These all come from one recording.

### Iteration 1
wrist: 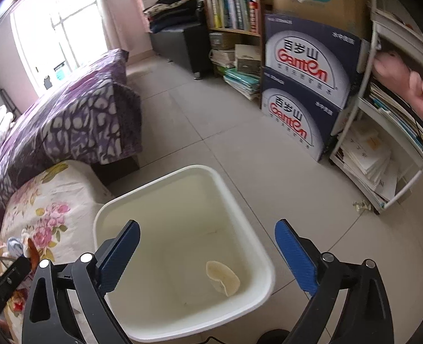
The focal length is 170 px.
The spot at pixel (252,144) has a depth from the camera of 651 mm.
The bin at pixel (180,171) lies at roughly 266 mm from the camera.
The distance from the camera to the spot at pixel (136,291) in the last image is 228 mm.

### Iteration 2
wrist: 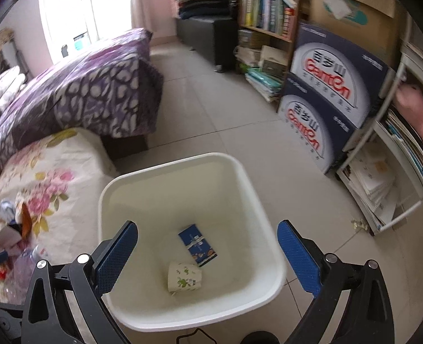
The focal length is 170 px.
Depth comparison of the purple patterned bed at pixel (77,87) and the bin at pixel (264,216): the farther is the purple patterned bed.
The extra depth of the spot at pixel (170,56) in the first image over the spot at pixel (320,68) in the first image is 893 mm.
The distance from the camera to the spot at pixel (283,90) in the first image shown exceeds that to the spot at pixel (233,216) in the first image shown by 312 mm.
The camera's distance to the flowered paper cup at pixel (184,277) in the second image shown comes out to 347 mm.
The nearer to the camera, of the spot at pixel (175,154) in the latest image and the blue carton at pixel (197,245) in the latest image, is the blue carton at pixel (197,245) in the latest image.
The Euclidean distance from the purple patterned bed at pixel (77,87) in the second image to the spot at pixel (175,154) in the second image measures 419 mm.
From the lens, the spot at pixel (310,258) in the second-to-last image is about 65 mm away.
